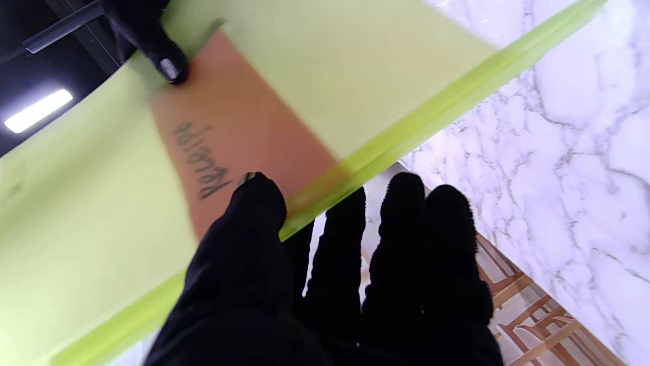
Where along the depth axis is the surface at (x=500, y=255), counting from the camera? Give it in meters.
0.563 meters.
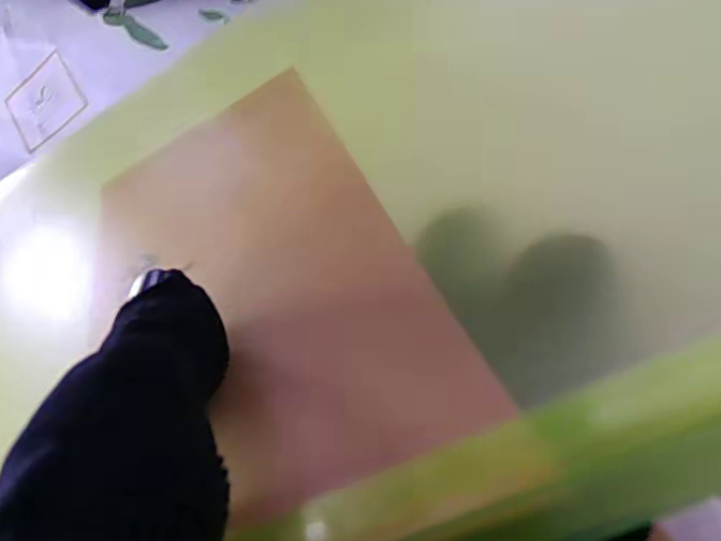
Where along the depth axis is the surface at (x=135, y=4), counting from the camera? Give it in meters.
0.756 meters.
